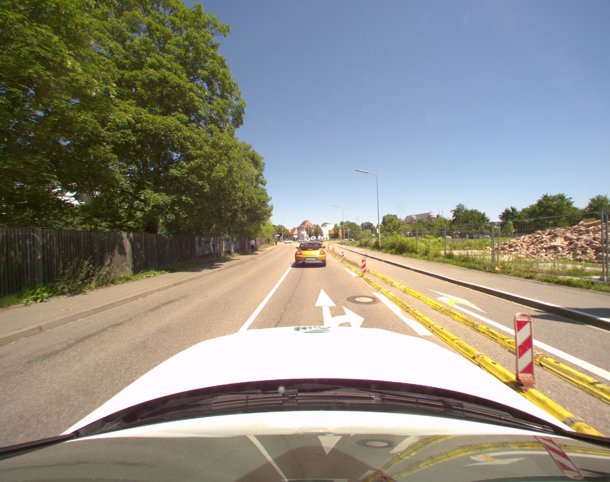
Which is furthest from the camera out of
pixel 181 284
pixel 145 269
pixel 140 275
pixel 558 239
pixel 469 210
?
pixel 469 210

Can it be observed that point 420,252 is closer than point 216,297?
No

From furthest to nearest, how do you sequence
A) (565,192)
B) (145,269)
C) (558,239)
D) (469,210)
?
(565,192), (469,210), (558,239), (145,269)

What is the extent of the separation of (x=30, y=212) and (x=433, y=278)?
43.4 feet

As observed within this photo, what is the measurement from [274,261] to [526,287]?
14.5 meters

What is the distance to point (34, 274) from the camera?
6463mm

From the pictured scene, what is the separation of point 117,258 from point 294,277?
7245mm

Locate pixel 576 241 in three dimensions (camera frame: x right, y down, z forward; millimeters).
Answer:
(13581, 109, 11602)

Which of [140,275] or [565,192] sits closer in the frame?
[140,275]

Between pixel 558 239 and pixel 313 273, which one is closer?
pixel 313 273

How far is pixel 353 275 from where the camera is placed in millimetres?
9919

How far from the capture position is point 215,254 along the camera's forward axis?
693 inches

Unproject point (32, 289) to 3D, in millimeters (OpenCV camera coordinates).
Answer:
(-7729, 1380, 6368)

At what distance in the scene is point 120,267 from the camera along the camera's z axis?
9413mm

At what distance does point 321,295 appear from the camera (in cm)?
654

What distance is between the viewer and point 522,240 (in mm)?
17791

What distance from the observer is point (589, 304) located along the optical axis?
4.75 meters

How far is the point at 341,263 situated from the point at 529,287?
9368mm

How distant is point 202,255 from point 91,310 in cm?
1150

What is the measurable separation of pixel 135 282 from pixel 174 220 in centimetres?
306

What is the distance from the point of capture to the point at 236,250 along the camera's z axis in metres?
24.1

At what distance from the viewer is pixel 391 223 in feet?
133

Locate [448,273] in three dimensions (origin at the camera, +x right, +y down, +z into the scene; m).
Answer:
(5.71, 1.37, 9.34)
